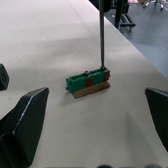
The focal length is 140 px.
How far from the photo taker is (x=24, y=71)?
6.74 inches

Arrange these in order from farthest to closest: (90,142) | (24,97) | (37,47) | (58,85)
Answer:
1. (37,47)
2. (58,85)
3. (90,142)
4. (24,97)

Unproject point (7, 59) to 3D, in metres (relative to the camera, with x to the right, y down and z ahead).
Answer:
(-0.104, -0.032, 0.191)

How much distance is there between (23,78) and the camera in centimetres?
16.2

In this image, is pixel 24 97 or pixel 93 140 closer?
pixel 24 97

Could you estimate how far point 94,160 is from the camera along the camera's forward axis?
95 millimetres

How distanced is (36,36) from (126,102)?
0.19 meters

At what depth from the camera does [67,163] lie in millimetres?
94

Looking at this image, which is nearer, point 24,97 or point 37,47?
point 24,97

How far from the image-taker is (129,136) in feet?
0.35

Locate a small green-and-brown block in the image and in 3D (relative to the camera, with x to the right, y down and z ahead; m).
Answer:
(88, 81), at (0.005, -0.003, 0.147)

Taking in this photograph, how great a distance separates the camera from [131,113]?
0.401 ft

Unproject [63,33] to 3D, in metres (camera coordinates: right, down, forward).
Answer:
(-0.037, -0.091, 0.254)

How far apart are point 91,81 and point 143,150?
7.8 centimetres

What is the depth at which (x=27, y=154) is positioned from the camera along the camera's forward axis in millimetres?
66

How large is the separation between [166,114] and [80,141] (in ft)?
0.20

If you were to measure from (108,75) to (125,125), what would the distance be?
6.0 centimetres

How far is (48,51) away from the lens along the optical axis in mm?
206
